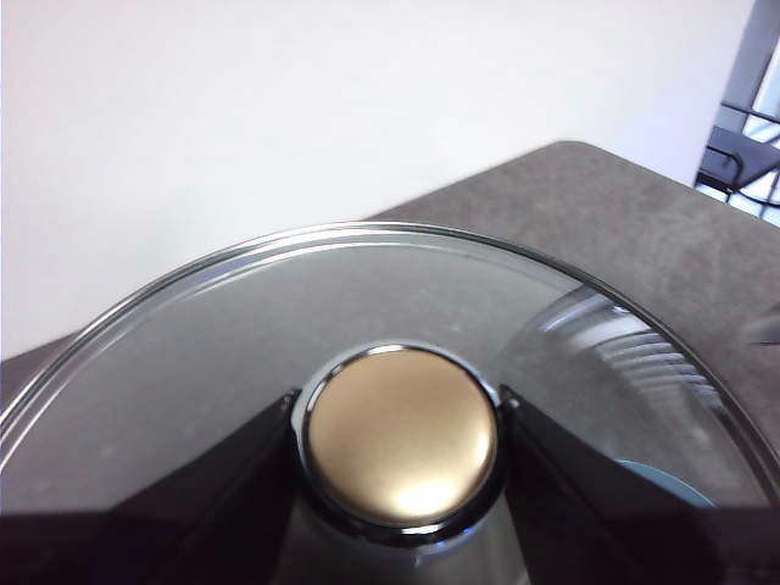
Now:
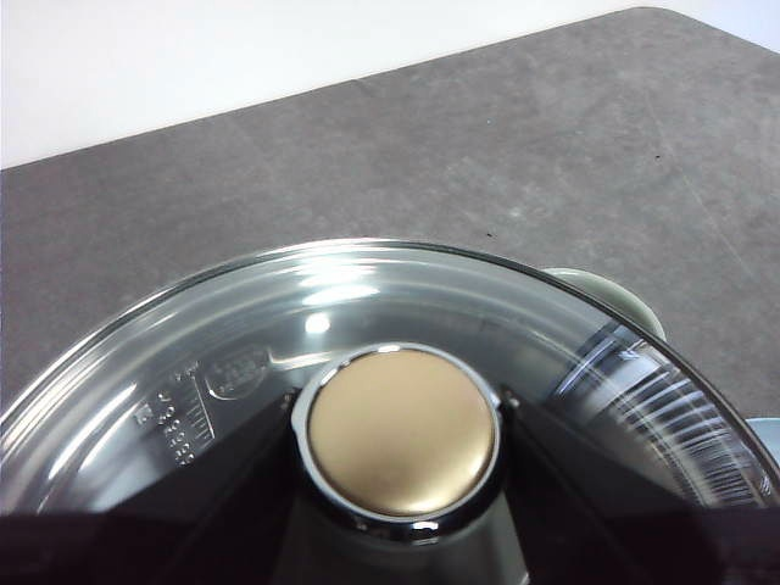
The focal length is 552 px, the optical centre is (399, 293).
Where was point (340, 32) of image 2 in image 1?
[331, 200]
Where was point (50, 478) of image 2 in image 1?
hidden
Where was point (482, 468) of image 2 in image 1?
moved
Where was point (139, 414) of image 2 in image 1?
hidden
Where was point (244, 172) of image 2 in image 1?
[270, 311]
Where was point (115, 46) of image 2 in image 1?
[180, 236]
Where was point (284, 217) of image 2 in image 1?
[300, 344]
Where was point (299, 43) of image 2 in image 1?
[302, 212]
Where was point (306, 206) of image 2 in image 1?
[314, 334]
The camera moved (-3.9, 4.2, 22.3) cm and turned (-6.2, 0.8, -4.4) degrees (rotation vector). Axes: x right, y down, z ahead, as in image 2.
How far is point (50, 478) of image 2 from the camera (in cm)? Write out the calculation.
Same point in image 1: hidden, so can't triangulate
Estimated depth ~ 14.5 cm
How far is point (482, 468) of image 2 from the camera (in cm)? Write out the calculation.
Same point in image 1: it moved, so can't triangulate
Estimated depth ~ 9.9 cm
